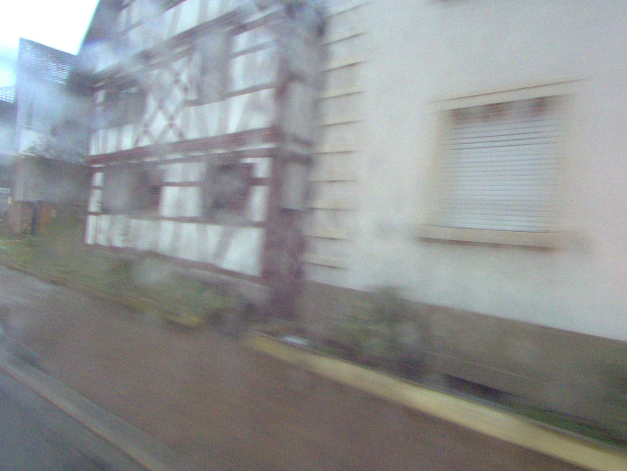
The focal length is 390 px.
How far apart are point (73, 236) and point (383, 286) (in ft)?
36.7

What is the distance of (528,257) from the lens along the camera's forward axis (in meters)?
3.63

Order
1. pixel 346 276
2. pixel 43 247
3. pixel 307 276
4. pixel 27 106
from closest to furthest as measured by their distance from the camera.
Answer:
pixel 346 276
pixel 307 276
pixel 43 247
pixel 27 106

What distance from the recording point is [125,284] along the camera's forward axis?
7077mm

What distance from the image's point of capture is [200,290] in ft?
22.2

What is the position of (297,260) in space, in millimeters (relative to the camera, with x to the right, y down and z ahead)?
(-243, 381, 6136)

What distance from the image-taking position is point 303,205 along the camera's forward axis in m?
6.90

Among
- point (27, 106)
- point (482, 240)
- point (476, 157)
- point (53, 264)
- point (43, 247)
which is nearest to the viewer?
point (482, 240)

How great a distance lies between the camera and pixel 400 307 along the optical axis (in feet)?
13.1

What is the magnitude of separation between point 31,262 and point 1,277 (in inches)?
41.7

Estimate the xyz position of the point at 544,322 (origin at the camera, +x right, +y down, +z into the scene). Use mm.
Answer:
(2162, 779, 3465)

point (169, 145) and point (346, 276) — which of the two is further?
point (169, 145)

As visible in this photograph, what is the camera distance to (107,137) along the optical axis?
35.3ft

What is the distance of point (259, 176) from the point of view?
6.77 metres

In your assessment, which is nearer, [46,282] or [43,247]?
[46,282]

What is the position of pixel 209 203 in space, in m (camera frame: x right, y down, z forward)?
(-2.00, -0.59, 7.60)

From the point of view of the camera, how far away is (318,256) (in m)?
5.36

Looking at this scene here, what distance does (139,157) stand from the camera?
9556mm

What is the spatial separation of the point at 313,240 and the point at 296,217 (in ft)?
3.66

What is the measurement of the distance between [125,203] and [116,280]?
3129mm

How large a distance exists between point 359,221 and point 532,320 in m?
2.28

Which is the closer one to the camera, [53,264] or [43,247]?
[53,264]

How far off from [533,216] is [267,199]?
416 centimetres
